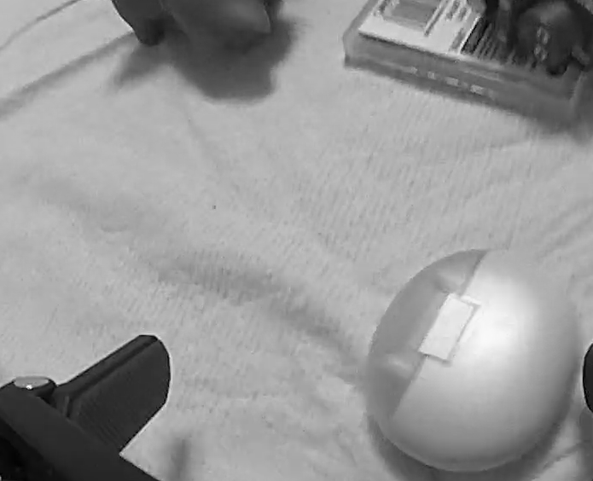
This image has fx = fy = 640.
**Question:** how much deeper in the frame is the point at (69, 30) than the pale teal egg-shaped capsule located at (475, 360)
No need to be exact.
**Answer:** 130 mm.

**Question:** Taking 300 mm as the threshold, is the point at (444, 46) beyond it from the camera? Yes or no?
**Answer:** No.

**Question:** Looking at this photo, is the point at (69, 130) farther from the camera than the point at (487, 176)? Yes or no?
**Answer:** Yes.

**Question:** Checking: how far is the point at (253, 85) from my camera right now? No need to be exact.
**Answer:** 231 mm.

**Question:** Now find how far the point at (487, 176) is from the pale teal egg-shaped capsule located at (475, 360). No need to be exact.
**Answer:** 70 mm.

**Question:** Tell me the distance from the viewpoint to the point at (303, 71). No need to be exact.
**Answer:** 229 mm.

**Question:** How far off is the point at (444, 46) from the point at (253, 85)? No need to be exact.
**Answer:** 71 mm.

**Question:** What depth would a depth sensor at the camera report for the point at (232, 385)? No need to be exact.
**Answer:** 179 mm.

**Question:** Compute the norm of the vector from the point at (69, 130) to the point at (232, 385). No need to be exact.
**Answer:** 129 mm.

